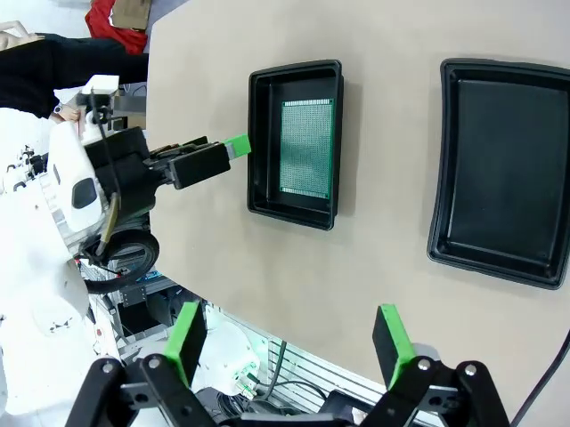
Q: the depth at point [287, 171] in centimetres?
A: 41.6
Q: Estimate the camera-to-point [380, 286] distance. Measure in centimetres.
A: 35.7
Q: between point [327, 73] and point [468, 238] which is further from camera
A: point [327, 73]
